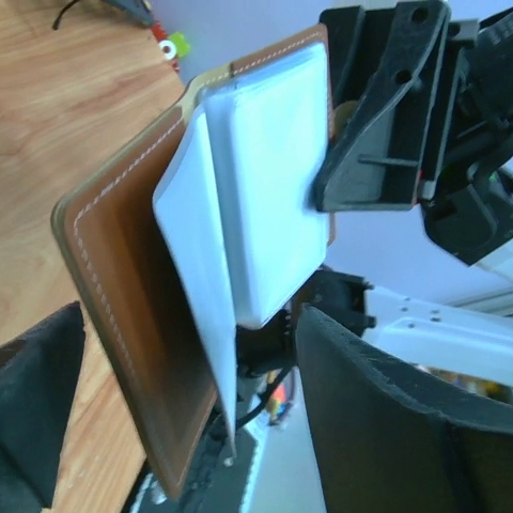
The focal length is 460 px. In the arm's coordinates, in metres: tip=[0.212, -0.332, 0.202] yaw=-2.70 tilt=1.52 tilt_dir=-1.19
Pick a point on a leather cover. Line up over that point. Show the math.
Leather cover: pixel (103, 219)
Going straight down, the gripper lands at: (191, 314)
Gap right in the image ≈ -0.057 m
Gap up in the image ≈ -0.010 m, after correcting for the viewing angle (in raw pixels, the point is above the landing spot)
Image right, in the arm's axes = (cos(yaw), sin(yaw)) = (cos(-2.70), sin(-2.70)) = (-0.904, -0.427)
Image up, in the arm's axes = (-sin(yaw), cos(yaw)) = (0.427, -0.904)
Move = gap right × image right + gap up × image up = -0.057 × (-0.904, -0.427) + (-0.010) × (0.427, -0.904) = (0.047, 0.033) m
Target = tip + move = (0.212, -0.332) + (0.047, 0.033) = (0.259, -0.299) m
Distance to move = √(0.047² + 0.033²) = 0.057 m
Lined up before moving (within 0.02 m)? 0.057 ≥ 0.02, so no
